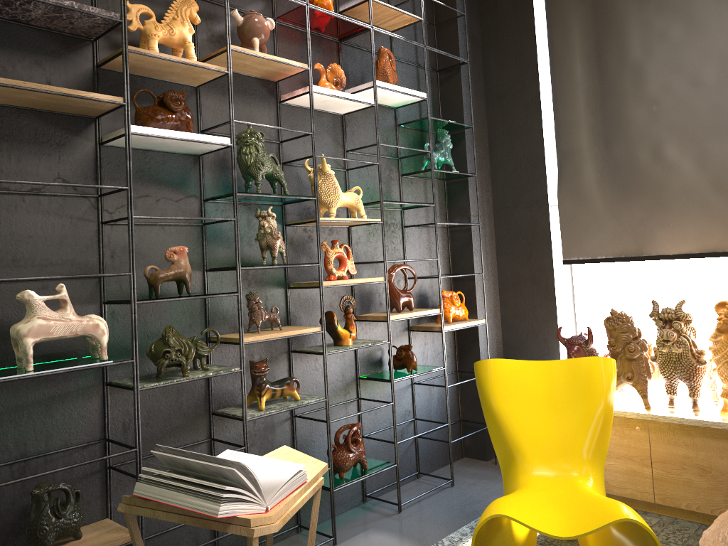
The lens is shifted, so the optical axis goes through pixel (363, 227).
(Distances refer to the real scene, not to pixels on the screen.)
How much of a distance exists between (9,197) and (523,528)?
260cm

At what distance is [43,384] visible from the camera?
8.00 ft

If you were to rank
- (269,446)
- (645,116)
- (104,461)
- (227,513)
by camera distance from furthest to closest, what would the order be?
(645,116), (269,446), (104,461), (227,513)

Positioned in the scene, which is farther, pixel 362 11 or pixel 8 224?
pixel 362 11

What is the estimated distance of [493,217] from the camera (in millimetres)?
4576

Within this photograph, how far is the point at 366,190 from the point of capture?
388 cm

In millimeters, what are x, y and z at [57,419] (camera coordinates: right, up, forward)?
(-1202, -753, 2463)

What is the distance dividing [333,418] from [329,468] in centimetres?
43

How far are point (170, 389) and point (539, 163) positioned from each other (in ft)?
9.26

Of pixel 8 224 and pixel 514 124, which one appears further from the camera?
pixel 514 124

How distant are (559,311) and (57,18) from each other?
11.2 feet

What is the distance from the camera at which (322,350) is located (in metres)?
3.26

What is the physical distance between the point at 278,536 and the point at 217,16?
2.65 m

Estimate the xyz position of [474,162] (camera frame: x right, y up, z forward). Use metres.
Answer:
(0.76, 0.45, 4.31)

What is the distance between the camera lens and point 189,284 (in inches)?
107

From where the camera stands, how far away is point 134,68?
8.99 feet

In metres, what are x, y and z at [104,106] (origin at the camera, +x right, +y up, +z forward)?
(-1.04, 0.49, 2.52)

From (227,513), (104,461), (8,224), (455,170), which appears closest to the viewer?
(227,513)

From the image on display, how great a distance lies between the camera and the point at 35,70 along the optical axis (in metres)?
2.52

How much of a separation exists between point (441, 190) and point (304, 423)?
1.91 metres

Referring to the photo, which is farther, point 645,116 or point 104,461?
point 645,116

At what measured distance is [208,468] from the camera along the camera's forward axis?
2.11 meters

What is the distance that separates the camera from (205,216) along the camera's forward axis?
119 inches
